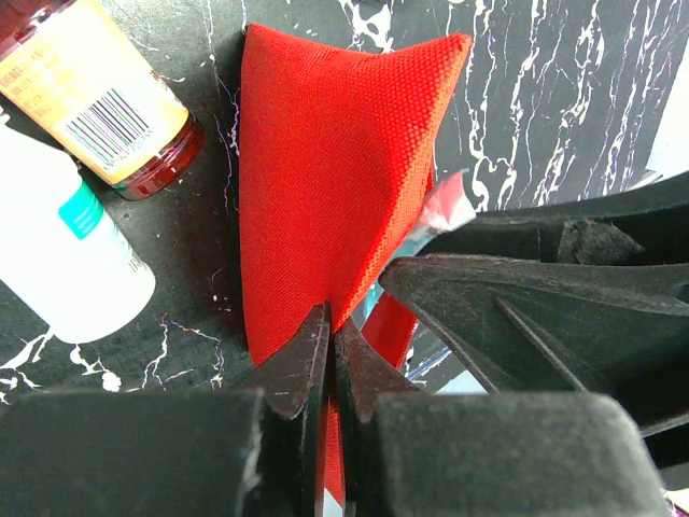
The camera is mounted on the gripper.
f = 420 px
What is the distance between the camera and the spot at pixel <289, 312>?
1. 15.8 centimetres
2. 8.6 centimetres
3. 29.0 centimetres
1. 15.8 centimetres

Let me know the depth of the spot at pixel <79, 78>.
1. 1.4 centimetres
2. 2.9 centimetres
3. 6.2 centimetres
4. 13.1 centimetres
4. 13.1 centimetres

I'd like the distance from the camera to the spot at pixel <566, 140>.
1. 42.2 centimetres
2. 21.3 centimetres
1. 42.2 centimetres

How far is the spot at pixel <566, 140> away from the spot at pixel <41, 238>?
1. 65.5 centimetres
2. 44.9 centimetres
2. 44.9 centimetres

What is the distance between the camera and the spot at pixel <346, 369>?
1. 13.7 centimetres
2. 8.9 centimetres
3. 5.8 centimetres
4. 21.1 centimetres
2. 8.9 centimetres

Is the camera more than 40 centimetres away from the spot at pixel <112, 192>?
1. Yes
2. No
2. No

